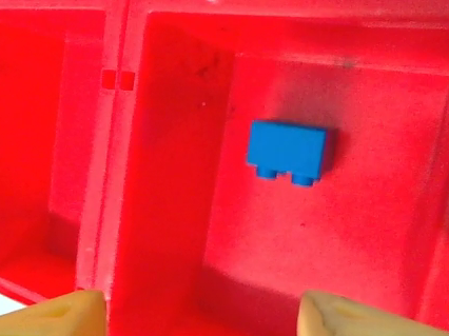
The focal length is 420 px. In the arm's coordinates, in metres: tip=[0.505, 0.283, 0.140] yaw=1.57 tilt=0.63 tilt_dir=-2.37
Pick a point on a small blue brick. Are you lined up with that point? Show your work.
Small blue brick: at (281, 149)
Spot straight below the gripper: (313, 226)
Gap right in the picture ≈ -0.009 m
Gap up in the picture ≈ 0.037 m
Picture right, in the arm's axes = (cos(yaw), sin(yaw)) = (cos(1.57), sin(1.57)) = (0.001, 1.000)
Picture up, in the arm's axes = (-sin(yaw), cos(yaw)) = (-1.000, 0.001)
Move = gap right × picture right + gap up × picture up = -0.009 × (0.001, 1.000) + 0.037 × (-1.000, 0.001) = (-0.037, -0.009) m
Goal = tip + move = (0.505, 0.283) + (-0.037, -0.009) = (0.468, 0.274) m
Length of the move = √((-0.037)² + (-0.009)²) = 0.038 m
Lined up (within 0.02 m)? 0.038 ≥ 0.02, so no
